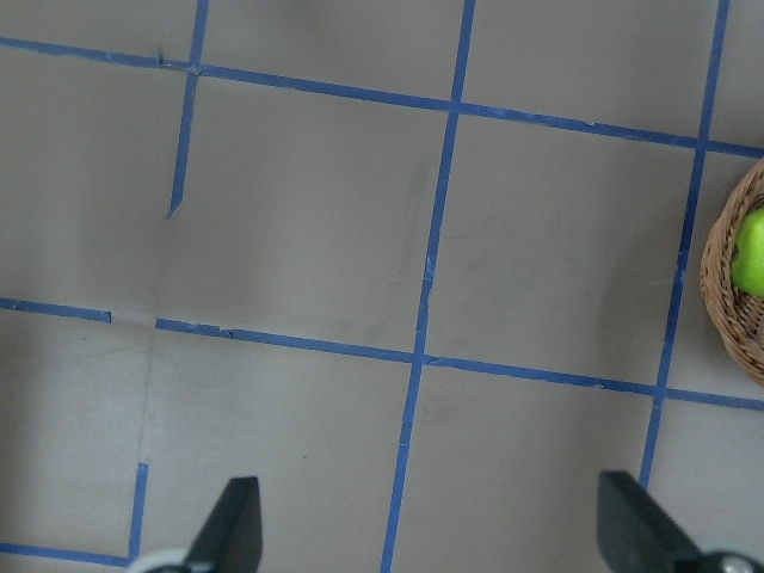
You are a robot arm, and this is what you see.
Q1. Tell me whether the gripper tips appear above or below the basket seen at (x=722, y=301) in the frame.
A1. The gripper tips appear below the basket seen at (x=722, y=301) in the frame.

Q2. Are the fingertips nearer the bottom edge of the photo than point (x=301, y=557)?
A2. No.

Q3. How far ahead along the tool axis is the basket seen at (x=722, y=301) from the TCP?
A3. That'd be 30.2 centimeters.

